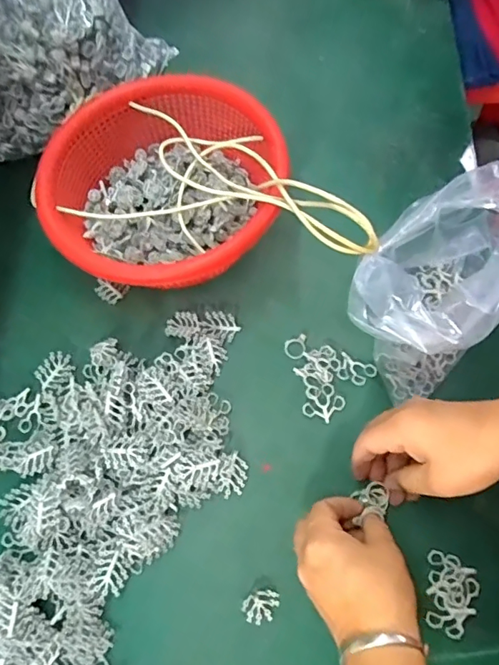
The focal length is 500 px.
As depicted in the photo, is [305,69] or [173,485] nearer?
[173,485]

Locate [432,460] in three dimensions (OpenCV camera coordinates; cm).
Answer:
(12.7, 8.8, 34.6)

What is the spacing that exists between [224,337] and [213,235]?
4.15 inches

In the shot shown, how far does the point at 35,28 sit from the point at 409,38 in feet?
1.380

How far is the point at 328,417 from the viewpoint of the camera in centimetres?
44.0

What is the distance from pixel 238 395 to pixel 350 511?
139 mm

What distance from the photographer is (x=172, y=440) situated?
0.430 meters

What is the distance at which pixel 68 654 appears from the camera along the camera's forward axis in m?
0.377

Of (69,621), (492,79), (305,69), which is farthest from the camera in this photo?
(492,79)

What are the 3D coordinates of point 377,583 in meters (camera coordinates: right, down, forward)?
(0.079, 0.155, 0.309)

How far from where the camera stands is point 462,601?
0.375 meters

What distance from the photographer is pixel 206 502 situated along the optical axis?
0.416 m

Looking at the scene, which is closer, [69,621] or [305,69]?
[69,621]

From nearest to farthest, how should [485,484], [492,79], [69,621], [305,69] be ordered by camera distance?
[485,484] → [69,621] → [305,69] → [492,79]

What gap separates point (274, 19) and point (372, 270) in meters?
0.450

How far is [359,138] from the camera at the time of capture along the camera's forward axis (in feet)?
1.896

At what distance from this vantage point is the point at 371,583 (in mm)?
309

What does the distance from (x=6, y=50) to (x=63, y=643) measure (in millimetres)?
526

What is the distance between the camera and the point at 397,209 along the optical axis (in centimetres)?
53.5

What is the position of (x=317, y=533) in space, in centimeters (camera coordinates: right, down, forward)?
(4.7, 13.8, 34.3)

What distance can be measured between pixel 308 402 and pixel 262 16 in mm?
499

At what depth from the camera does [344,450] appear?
43.0 cm

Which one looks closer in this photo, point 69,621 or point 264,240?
point 69,621
